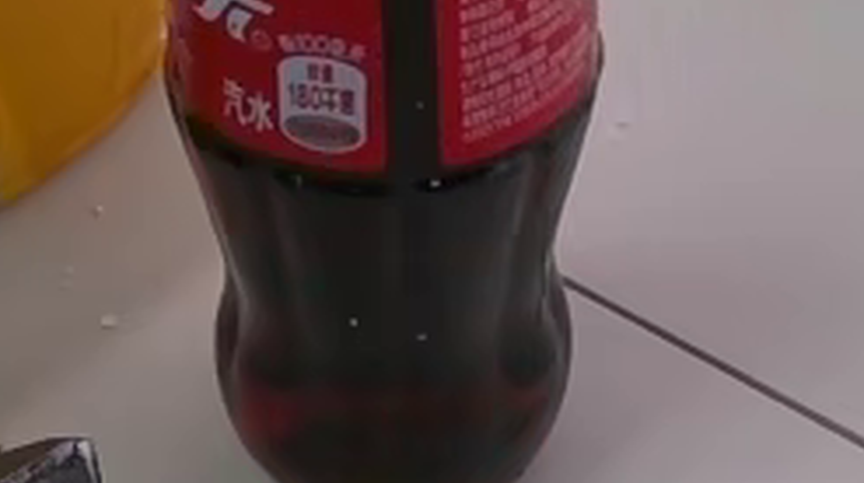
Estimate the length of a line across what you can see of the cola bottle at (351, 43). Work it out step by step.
True span ≈ 5.3 cm
Opposite edges: (172, 48), (595, 38)
Apparent span = sqrt((595 - 172)^2 + (48 - 38)^2) = 423 px
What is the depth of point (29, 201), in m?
0.279
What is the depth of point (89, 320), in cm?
26.0
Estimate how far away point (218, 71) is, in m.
0.168
